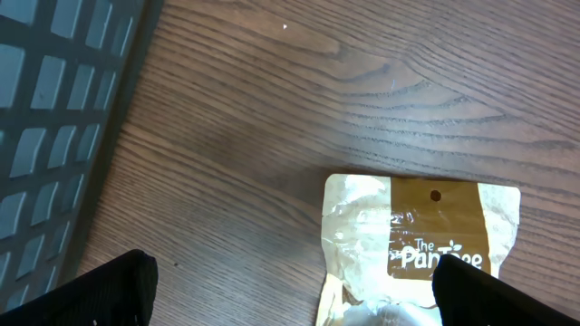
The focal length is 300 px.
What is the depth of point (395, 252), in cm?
18.9
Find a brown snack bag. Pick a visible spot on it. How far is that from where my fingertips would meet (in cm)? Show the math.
Where the fingertips would meet: at (287, 268), depth ≈ 9.5 cm
Brown snack bag: at (400, 221), depth ≈ 18.9 cm
Ahead = object depth − fingertip depth = 18.9 − 9.5 = 9.4 cm
Right of the fingertips ≈ 7.1 cm
Down from the fingertips ≈ 0.3 cm
Total distance = √(ahead² + right² + down²) = √(9.4² + 7.1² + 0.3²) = 11.8 cm
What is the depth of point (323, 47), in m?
0.223
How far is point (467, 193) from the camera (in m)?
0.204
